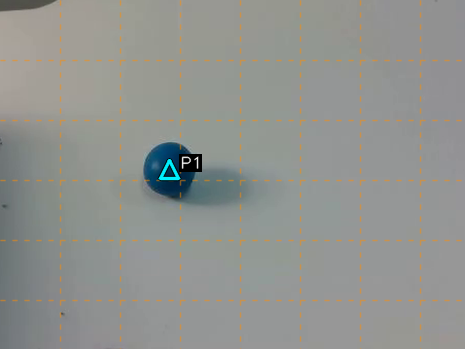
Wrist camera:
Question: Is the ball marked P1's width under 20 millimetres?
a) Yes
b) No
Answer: b

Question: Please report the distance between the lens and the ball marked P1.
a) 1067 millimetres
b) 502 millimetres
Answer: b

